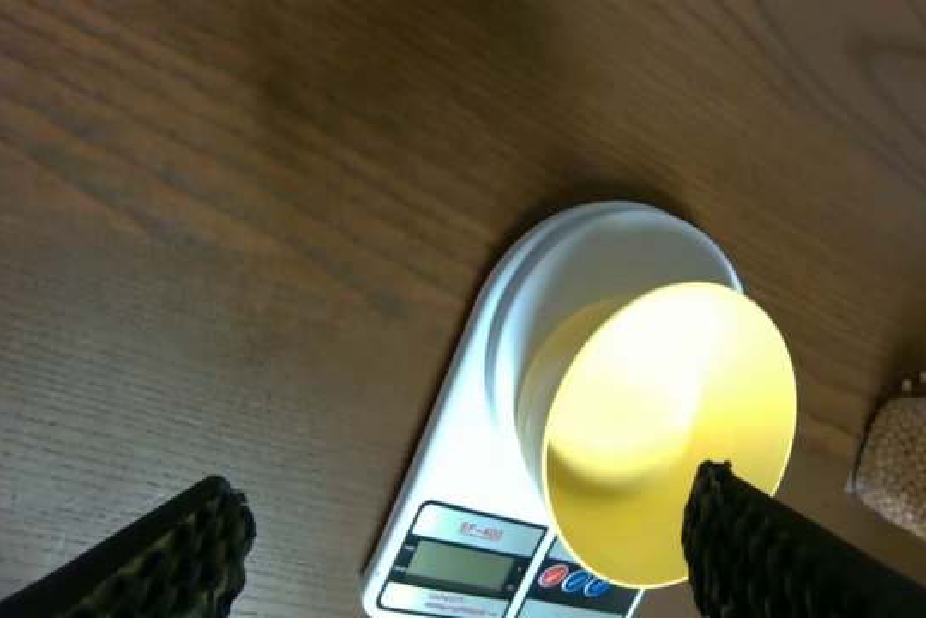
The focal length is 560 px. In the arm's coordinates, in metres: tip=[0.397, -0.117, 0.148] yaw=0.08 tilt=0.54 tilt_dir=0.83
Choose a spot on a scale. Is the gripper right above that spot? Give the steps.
Scale: pixel (472, 558)
Going straight down, the gripper lands at: (316, 356)
Offset right in the image: about 0.066 m
Offset up in the image: about -0.095 m
Image right, in the arm's axes = (cos(yaw), sin(yaw)) = (cos(0.08), sin(0.08)) = (0.997, 0.080)
Image up, in the arm's axes = (-sin(yaw), cos(yaw)) = (-0.080, 0.997)
Move = offset right * image right + offset up * image up = 0.066 * (0.997, 0.080) + (-0.095) * (-0.080, 0.997) = (0.073, -0.089) m
Goal = tip + move = (0.397, -0.117) + (0.073, -0.089) = (0.470, -0.206) m
Length of the move = sqrt(0.073^2 + (-0.089)^2) = 0.115 m
Lined up (within 0.02 m)? 0.115 >= 0.02, so no
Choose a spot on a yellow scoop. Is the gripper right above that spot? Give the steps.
Yellow scoop: pixel (674, 395)
Going straight down, the gripper lands at: (316, 356)
Offset right in the image: about 0.156 m
Offset up in the image: about -0.021 m
Image right, in the arm's axes = (cos(yaw), sin(yaw)) = (cos(0.08), sin(0.08)) = (0.997, 0.080)
Image up, in the arm's axes = (-sin(yaw), cos(yaw)) = (-0.080, 0.997)
Move = offset right * image right + offset up * image up = 0.156 * (0.997, 0.080) + (-0.021) * (-0.080, 0.997) = (0.157, -0.008) m
Goal = tip + move = (0.397, -0.117) + (0.157, -0.008) = (0.554, -0.125) m
Length of the move = sqrt(0.157^2 + (-0.008)^2) = 0.157 m
Lined up (within 0.02 m)? 0.157 >= 0.02, so no
